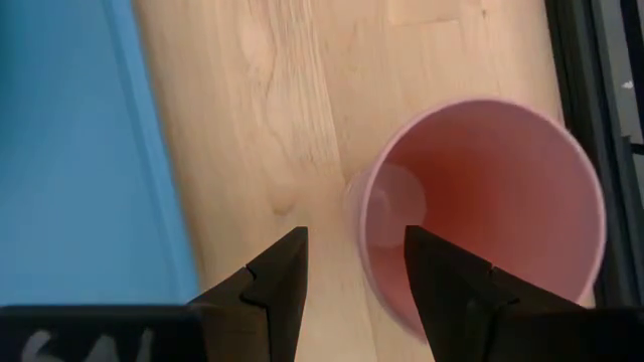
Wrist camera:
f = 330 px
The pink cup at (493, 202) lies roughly 77 millimetres from the fingertips.
